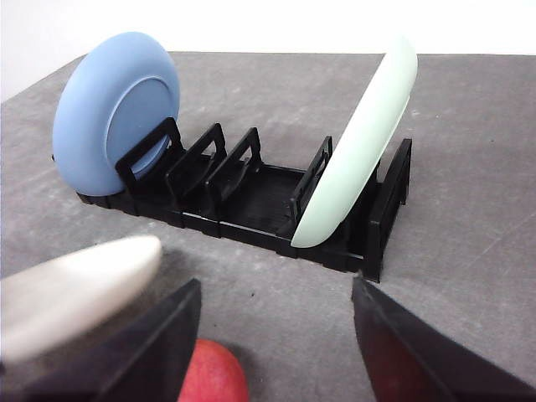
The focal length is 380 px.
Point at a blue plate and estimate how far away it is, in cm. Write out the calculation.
Pixel: (118, 113)
Endpoints: (63, 177), (161, 47)
Size in the image = sqrt((161 - 63)**2 + (177 - 47)**2) = 163 px
Real size ~ 18.2 cm
Depth = focal length * real size / size in the image = 380 * 18.2 / 163 = 42.4 cm
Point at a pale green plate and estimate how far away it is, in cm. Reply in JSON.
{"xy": [360, 142], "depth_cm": 24.4}
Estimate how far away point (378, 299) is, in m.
0.108
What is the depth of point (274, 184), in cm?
46.8
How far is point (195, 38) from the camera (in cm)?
84.5
